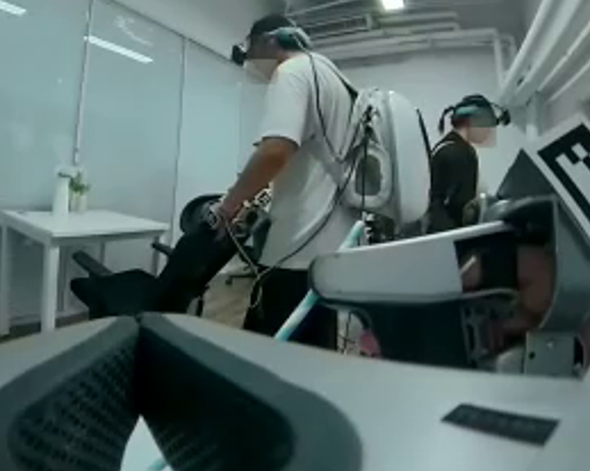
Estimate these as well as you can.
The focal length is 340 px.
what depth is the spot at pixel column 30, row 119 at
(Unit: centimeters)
145.5 cm.
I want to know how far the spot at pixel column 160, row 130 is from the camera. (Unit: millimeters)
2484 mm.
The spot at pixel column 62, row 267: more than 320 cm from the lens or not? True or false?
False.
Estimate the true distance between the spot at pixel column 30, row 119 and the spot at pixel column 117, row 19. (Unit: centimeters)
105.7 cm.
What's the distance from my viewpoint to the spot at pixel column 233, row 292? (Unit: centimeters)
338.1 cm.
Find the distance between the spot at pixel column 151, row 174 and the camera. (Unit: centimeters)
246.9 cm.
